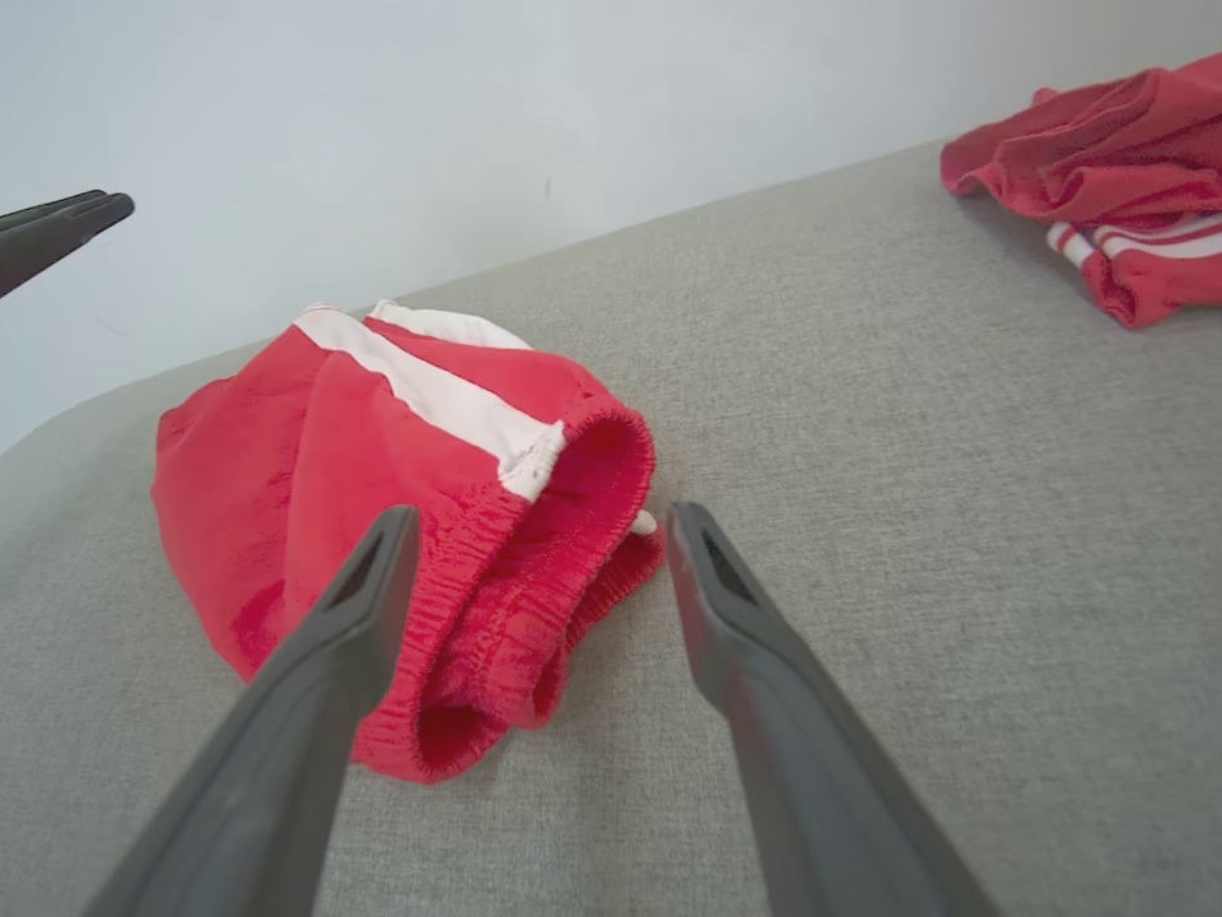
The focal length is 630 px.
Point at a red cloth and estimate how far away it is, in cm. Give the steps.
Position in the image: (1194, 170)
Edges: (1155, 69), (1190, 303)
Span in the image = sqrt((1190 - 1155)^2 + (303 - 69)^2) = 237 px
Real span ≈ 7.2 cm
Distance from the camera = focal length * real span / span in the image = 630 * 7.2 / 237 = 19.1 cm
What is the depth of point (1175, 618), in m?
0.141
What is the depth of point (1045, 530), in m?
0.165
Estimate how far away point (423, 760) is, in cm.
15.3
